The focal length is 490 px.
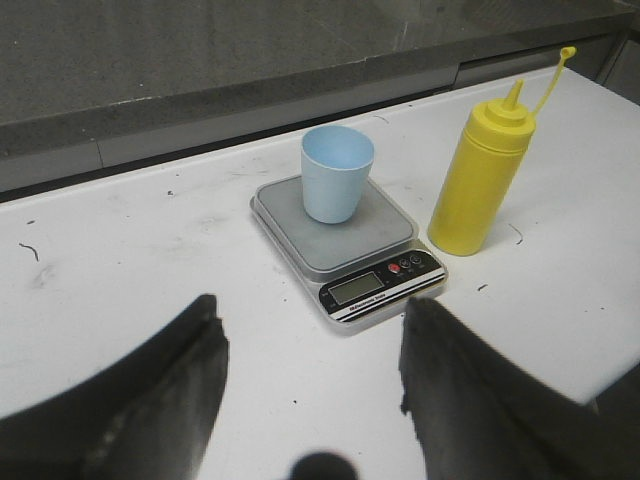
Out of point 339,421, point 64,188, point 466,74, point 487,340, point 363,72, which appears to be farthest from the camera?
point 466,74

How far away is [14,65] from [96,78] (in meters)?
0.101

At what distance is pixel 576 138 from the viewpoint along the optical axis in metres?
0.780

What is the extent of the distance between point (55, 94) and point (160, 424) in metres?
0.563

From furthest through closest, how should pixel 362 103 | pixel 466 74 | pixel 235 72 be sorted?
pixel 466 74
pixel 362 103
pixel 235 72

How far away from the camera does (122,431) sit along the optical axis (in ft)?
0.221

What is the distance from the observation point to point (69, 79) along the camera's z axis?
571 mm

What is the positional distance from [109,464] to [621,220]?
0.704 metres

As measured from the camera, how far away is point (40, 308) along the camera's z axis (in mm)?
452

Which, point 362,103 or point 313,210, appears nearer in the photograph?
point 313,210

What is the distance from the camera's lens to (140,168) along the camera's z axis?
2.085 ft

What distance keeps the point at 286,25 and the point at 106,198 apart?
0.381m

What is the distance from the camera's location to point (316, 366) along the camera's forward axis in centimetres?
43.5

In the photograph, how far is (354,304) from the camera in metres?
0.464

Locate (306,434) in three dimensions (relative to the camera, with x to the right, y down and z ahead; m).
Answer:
(-0.011, 0.171, 0.390)

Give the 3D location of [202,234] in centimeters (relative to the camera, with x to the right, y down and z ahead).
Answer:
(-13.1, 1.9, 54.2)

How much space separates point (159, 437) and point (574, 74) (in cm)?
107.7

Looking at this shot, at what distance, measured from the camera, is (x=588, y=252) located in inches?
22.92

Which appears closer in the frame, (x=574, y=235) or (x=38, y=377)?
(x=38, y=377)

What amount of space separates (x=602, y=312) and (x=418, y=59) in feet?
1.439

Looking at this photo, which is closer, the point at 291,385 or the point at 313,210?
the point at 291,385

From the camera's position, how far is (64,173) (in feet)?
1.884

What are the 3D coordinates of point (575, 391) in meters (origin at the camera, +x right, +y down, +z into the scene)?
(0.227, 0.155, 0.441)
